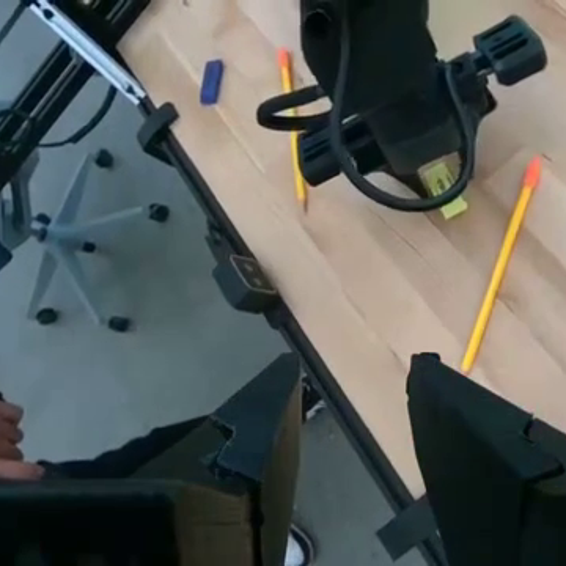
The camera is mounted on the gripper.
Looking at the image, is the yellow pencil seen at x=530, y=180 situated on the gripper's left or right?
To grasp the yellow pencil seen at x=530, y=180, the jaws have to slide right.

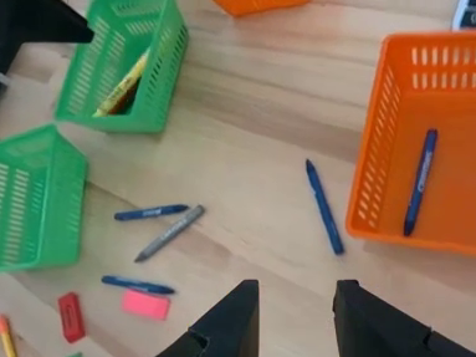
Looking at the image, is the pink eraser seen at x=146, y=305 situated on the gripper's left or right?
To grasp the pink eraser seen at x=146, y=305, the jaws have to slide left.

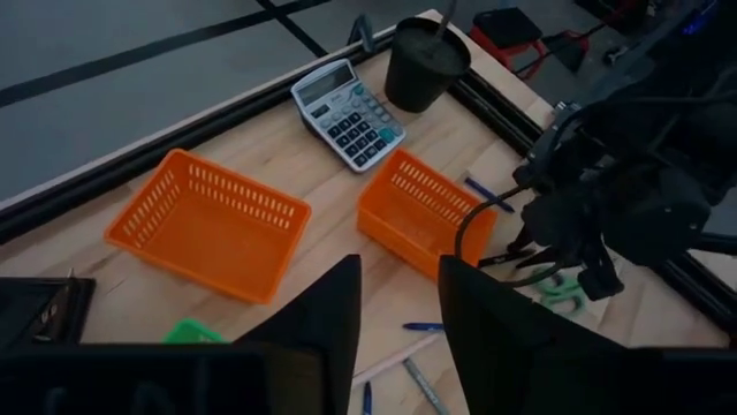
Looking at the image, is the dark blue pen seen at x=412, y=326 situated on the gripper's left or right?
To grasp the dark blue pen seen at x=412, y=326, the jaws have to slide right.

